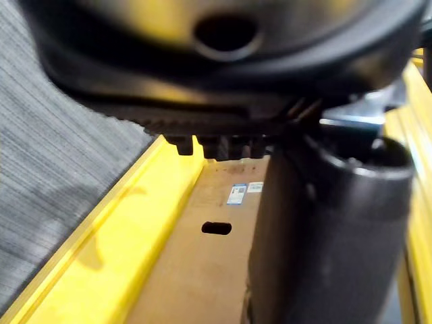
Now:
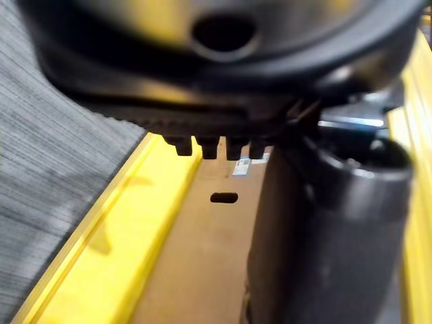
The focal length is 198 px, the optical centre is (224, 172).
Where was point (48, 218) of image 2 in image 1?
[25, 242]
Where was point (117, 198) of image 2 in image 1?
[102, 224]
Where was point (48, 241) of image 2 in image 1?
[21, 268]
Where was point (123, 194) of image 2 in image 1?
[109, 220]
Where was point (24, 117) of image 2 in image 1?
[15, 133]
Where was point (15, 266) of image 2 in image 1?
out of view
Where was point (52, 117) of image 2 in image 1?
[45, 136]
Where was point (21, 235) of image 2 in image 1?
out of view
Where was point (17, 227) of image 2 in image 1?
out of view
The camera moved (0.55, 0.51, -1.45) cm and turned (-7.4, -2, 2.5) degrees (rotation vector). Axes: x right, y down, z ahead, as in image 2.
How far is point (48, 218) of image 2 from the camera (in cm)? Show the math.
In image 1: (25, 242)
Lens distortion: small
With the camera's turn undone = (25, 242) rotated by (7.4, 2, -2.5) degrees = (48, 220)
Disparity in y = 220 − 218 = 2 px, too small to triangulate
Depth by eye ≈ 50.5 cm
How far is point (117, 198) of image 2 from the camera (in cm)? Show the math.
In image 1: (102, 224)
Lens distortion: small
With the camera's turn undone = (102, 224) rotated by (7.4, 2, -2.5) degrees = (116, 201)
Disparity in y = 201 − 198 = 3 px, too small to triangulate
Depth by eye ≈ 41.1 cm
